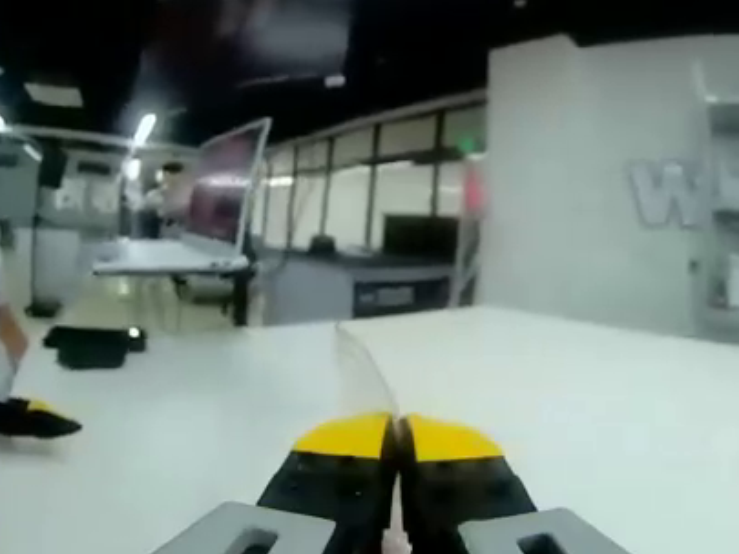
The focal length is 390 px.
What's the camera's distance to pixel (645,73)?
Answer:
The range from the camera to pixel (645,73) is 1799 mm.
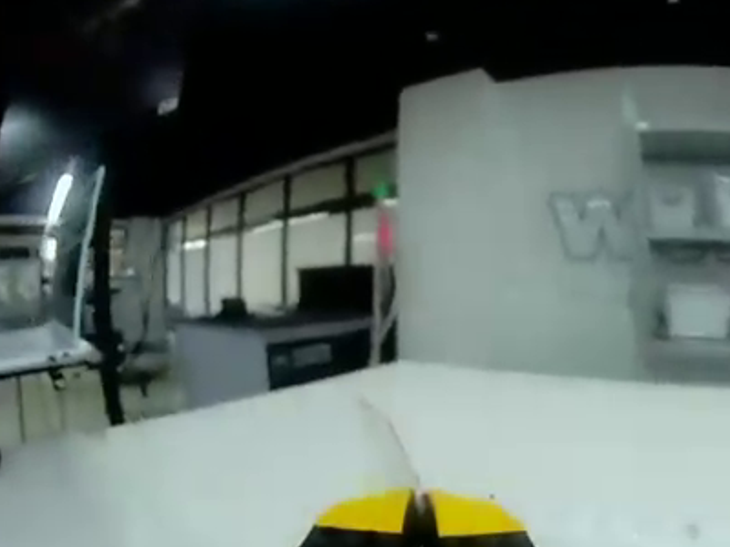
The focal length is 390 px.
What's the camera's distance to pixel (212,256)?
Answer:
The range from the camera to pixel (212,256) is 5274 mm.
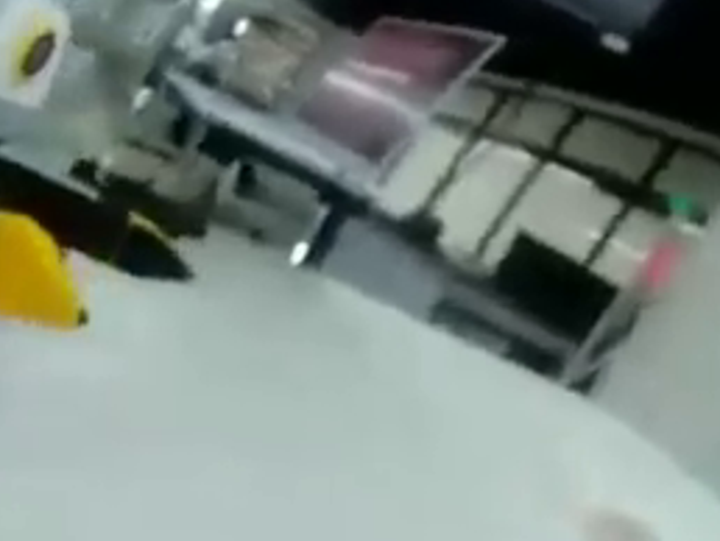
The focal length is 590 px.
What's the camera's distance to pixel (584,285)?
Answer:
The range from the camera to pixel (584,285) is 3215 mm.
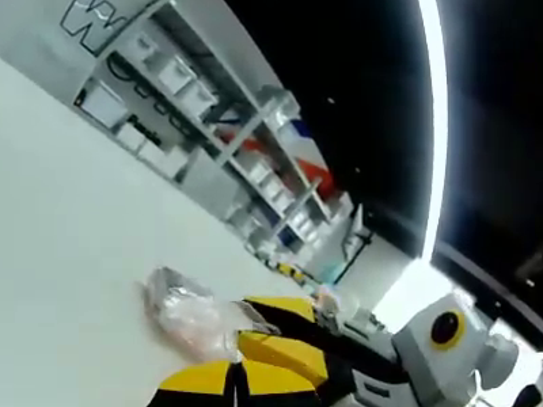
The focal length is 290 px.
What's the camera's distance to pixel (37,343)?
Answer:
The range from the camera to pixel (37,343) is 104 mm.
